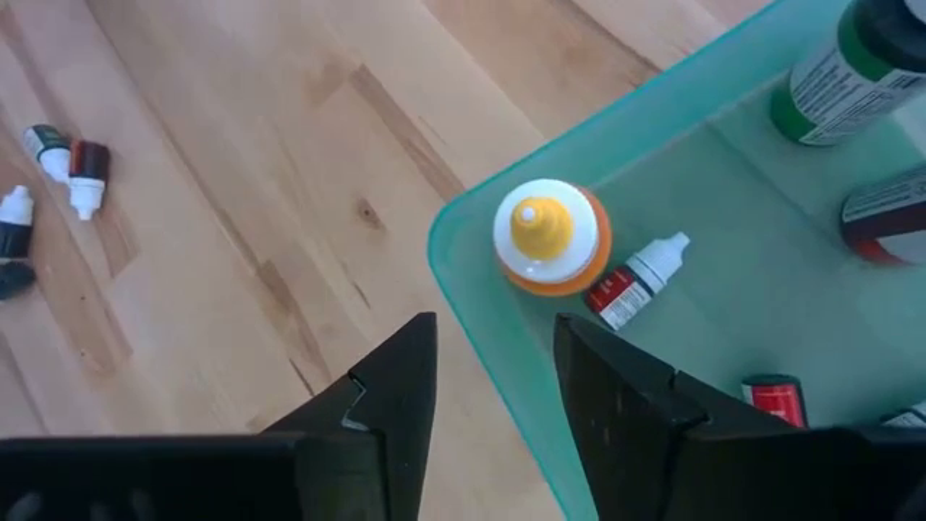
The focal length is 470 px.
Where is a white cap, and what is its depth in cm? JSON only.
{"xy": [654, 261], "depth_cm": 18.9}
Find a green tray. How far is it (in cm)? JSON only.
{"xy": [773, 304], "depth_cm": 19.0}
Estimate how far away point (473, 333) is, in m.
0.224
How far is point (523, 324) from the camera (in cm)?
21.8
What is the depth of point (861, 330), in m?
0.180
